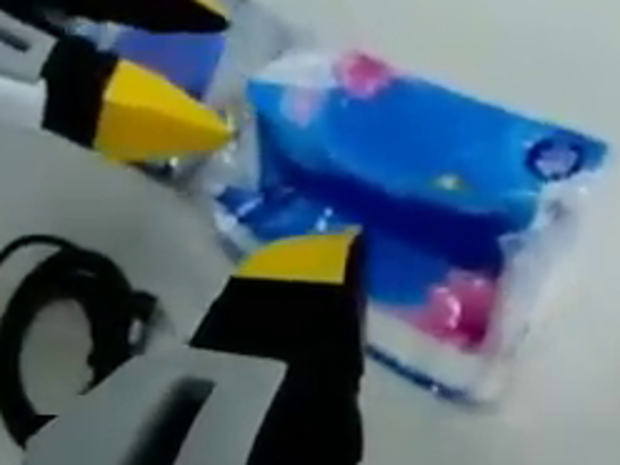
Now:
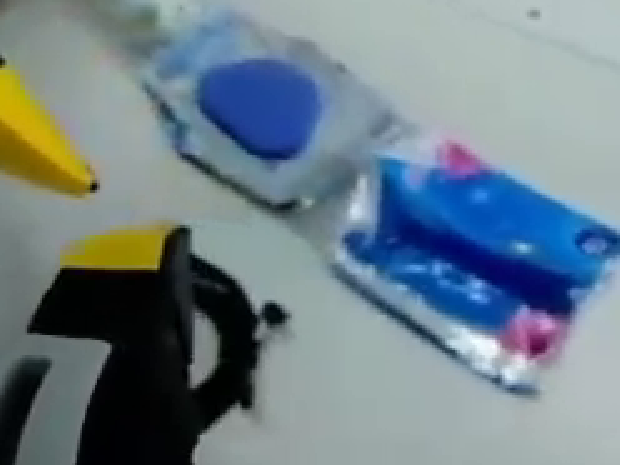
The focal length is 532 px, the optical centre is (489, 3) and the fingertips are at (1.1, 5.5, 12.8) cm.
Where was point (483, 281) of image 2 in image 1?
[391, 238]
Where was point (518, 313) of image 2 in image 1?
[445, 281]
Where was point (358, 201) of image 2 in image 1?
[235, 149]
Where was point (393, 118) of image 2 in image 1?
[294, 41]
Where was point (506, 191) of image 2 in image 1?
[427, 105]
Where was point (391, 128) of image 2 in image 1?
[284, 51]
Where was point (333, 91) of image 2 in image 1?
[236, 26]
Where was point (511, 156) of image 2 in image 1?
[443, 59]
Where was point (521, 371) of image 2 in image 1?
[454, 369]
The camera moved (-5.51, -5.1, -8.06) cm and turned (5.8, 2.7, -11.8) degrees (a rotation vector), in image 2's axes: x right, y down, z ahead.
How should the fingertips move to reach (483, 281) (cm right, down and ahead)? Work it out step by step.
Same point in image 1: (391, 238)
Lens distortion: significant, but it mostly cancels in the depth
Corrected for the turn = (391, 238) rotated by (-5.8, -2.7, 11.8) degrees = (304, 279)
Disparity in x = 304 - 483 = -179 px
Pixels from centre = 304 - 489 = -185 px
Depth = (focal length × move right - pixels from centre × move ahead) / disparity = (532 × (-5.51) - (-185) × (-8.06)) / (-179) = (-2931.32 - 1491.1) / (-179) = -4422.42 / (-179) = 24.7 cm
Right of the camera ≈ -0.3 cm
Down from the camera ≈ 14.3 cm
From the fingertips = (right, down, depth) - fingertips = (-0.3, 14.3, 24.7) - (1.1, 5.5, 12.8) = (-1.4, 8.8, 11.9) cm
Between the fingers? no
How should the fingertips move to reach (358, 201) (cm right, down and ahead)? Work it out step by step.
Same point in image 1: (235, 149)
Lens distortion: too large to triangulate
Estimated depth ≈ 25.8 cm
Right of the camera ≈ -6.8 cm
Down from the camera ≈ 10.3 cm
From the fingertips = (right, down, depth) - fingertips = (-6.8, 10.3, 25.8) - (1.1, 5.5, 12.8) = (-7.9, 4.8, 13.0) cm
Between the fingers? no
